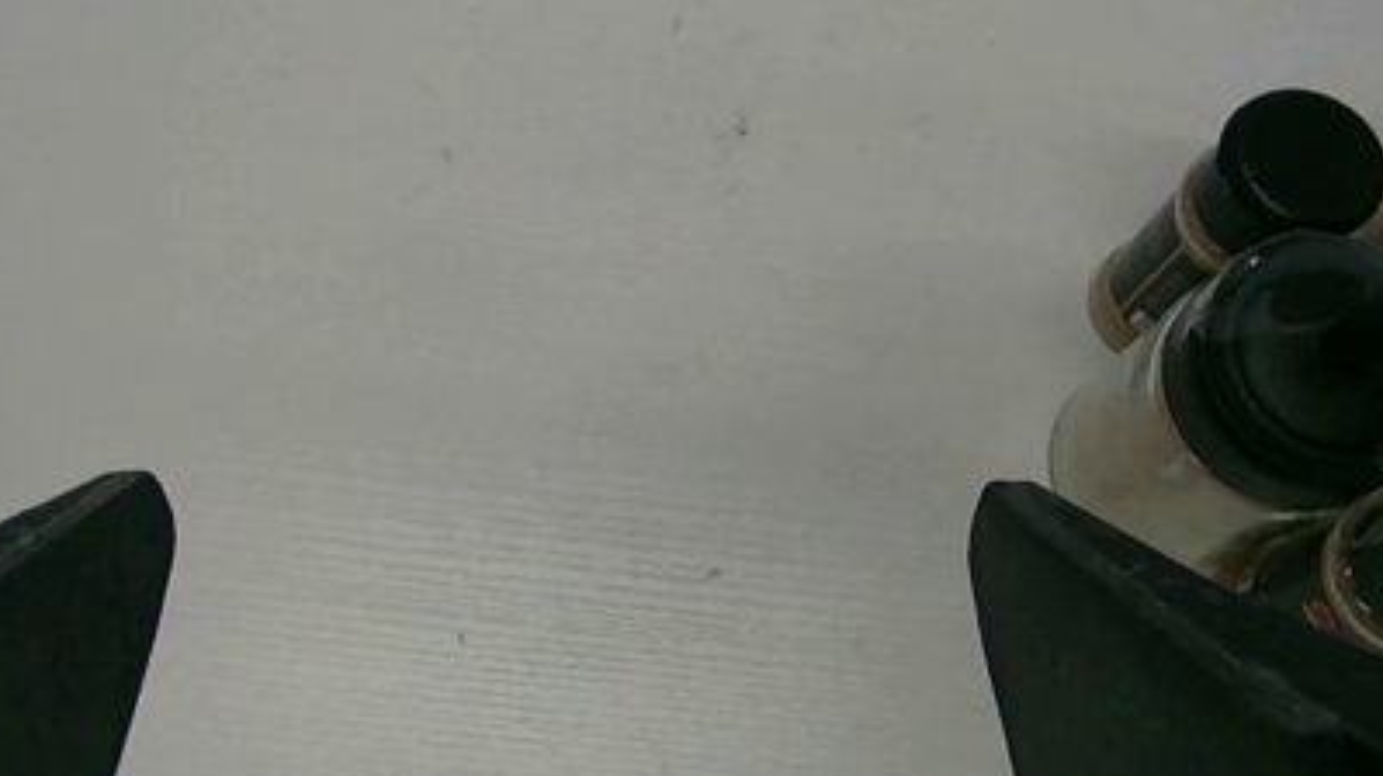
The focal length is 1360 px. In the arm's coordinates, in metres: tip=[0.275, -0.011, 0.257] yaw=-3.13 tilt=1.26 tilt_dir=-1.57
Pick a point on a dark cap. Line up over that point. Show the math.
Dark cap: at (1301, 164)
Going straight down, the gripper lands at: (568, 736)
Gap right in the picture ~ 0.173 m
Gap up in the picture ~ 0.124 m
Picture right, in the arm's axes = (cos(yaw), sin(yaw)) = (cos(-3.13), sin(-3.13)) = (-1.000, -0.012)
Picture up, in the arm's axes = (-sin(yaw), cos(yaw)) = (0.012, -1.000)
Move = gap right * picture right + gap up * picture up = 0.173 * (-1.000, -0.012) + 0.124 * (0.012, -1.000) = (-0.172, -0.126) m
Target = tip + move = (0.275, -0.011) + (-0.172, -0.126) = (0.103, -0.137) m
Distance to move = sqrt((-0.172)**2 + (-0.126)**2) = 0.213 m
Lined up already (within 0.02 m)? 0.213 >= 0.02, so no
